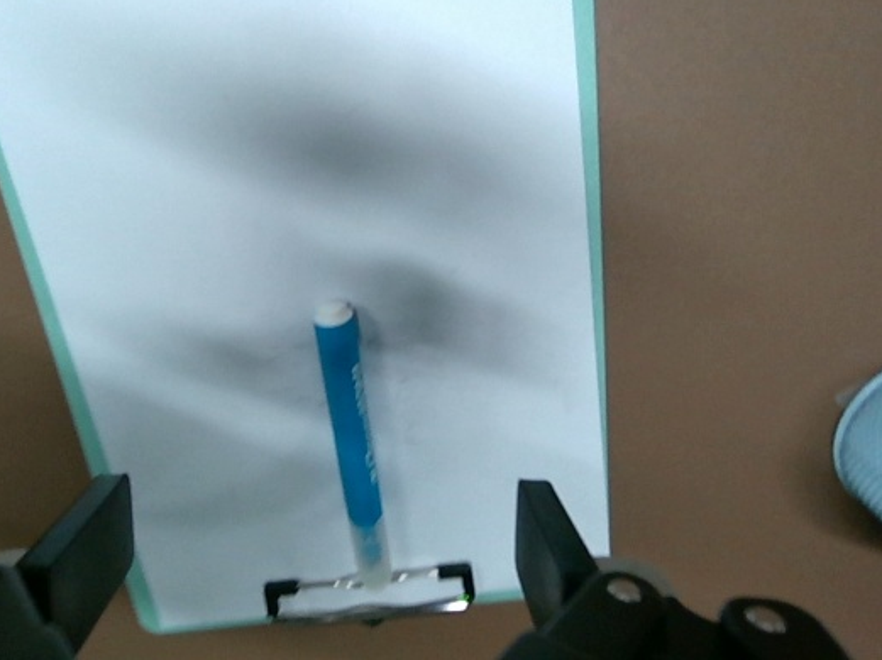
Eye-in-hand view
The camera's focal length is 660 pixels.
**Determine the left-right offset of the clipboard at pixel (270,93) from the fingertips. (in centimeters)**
Just about 2.5 cm to the left.

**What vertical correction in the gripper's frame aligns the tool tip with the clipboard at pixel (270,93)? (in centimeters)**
Move 10.9 cm up.

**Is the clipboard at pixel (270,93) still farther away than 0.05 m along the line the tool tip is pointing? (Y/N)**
Y.

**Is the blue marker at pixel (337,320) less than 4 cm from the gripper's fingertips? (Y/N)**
N.

